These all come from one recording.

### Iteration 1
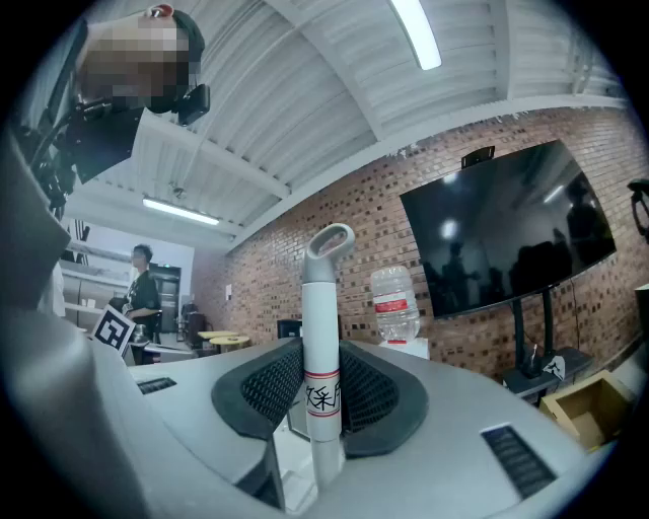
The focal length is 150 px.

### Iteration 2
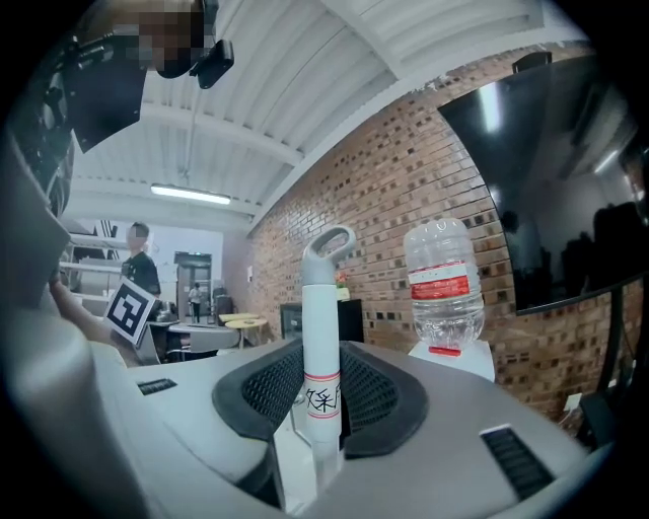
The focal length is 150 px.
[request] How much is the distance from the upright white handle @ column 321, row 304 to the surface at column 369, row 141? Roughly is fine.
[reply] About 1.4 m.
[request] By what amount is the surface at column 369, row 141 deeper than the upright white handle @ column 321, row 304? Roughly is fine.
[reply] About 1.0 m.
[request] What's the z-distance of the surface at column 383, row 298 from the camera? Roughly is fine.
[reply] About 0.9 m.
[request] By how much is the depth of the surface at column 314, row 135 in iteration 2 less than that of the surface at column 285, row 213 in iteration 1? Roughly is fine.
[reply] 0.5 m.
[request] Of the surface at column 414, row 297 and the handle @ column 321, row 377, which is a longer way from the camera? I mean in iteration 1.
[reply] The surface at column 414, row 297.
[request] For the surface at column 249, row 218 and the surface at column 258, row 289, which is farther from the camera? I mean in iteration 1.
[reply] The surface at column 249, row 218.
